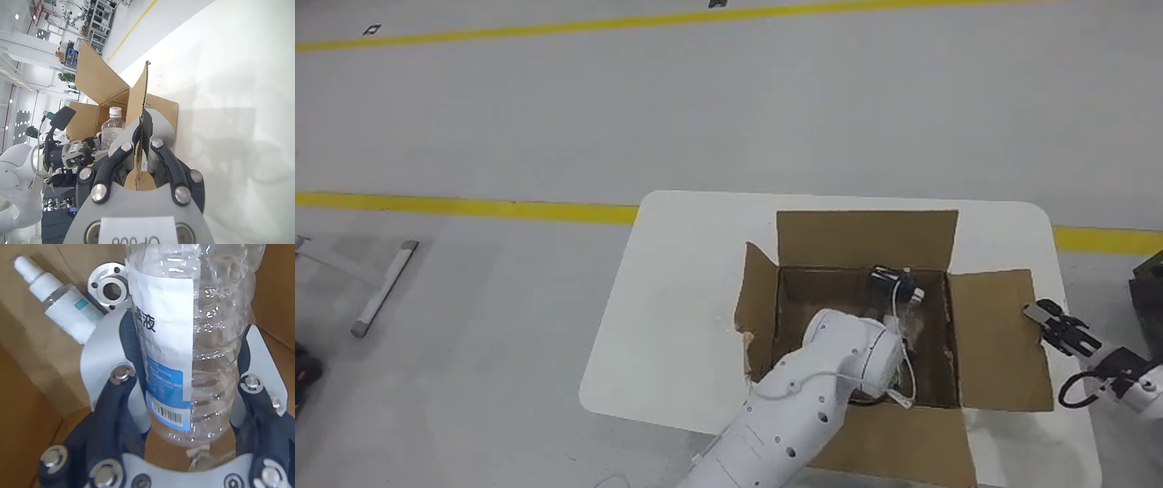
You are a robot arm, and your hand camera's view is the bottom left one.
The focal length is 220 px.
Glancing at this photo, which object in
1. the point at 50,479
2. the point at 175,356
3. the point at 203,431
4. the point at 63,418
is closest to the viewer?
the point at 50,479

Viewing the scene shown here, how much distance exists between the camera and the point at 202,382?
0.355ft

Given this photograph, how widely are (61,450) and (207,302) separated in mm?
73

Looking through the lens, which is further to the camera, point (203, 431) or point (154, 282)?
point (203, 431)

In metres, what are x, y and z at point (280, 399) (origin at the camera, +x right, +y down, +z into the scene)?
(0.054, 0.015, 0.084)

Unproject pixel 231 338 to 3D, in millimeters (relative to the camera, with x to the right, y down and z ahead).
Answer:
(39, -13, 97)

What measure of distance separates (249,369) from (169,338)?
0.129 feet

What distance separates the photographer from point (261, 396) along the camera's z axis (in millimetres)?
83

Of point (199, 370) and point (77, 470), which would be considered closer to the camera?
point (77, 470)

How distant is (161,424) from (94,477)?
7.0 cm

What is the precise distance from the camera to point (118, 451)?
0.08 meters

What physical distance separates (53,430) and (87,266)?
227mm

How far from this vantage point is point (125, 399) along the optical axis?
9.3 centimetres

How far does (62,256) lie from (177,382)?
0.23 metres

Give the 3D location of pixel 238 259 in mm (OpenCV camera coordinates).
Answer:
(35, -41, 75)

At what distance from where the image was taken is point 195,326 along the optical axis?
89 millimetres

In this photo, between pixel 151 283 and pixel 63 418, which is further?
pixel 63 418

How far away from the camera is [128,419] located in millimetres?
95

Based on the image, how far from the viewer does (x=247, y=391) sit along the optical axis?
8.6 cm

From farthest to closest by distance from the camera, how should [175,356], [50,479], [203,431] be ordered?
[203,431]
[175,356]
[50,479]

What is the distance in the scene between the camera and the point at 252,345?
0.10 metres

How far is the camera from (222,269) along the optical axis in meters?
0.07
